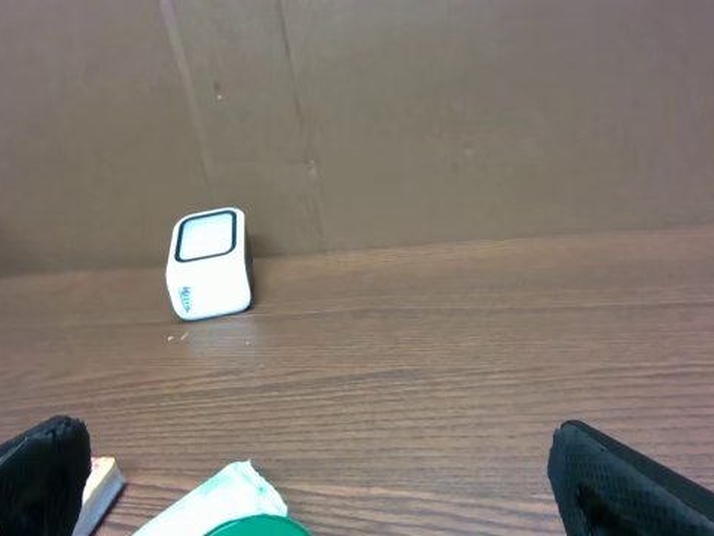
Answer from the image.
Estimate the true distance between the spot at pixel [216, 87] and the spot at pixel [472, 407].
(A) 9.8 centimeters
(B) 46.8 centimeters
(C) 21.4 centimeters
(D) 4.5 centimeters
(B) 46.8 centimeters
camera to the spot at pixel [216, 87] distance pls
(A) 115.8 centimeters
(B) 231.4 centimeters
(C) 57.9 centimeters
(C) 57.9 centimeters
I'm wondering how far the spot at pixel [567, 392] is from the spot at pixel [94, 355].
(A) 45.5 centimeters
(B) 82.1 centimeters
(A) 45.5 centimeters
Identify the one closer to the camera: the spot at pixel [527, 283] or the spot at pixel [375, 270].
(A) the spot at pixel [375, 270]
(B) the spot at pixel [527, 283]
(B) the spot at pixel [527, 283]
The spot at pixel [94, 355] is how far from the camera?
(A) 49.7 centimeters
(B) 34.7 centimeters
(C) 102.2 centimeters
(D) 71.3 centimeters
(A) 49.7 centimeters
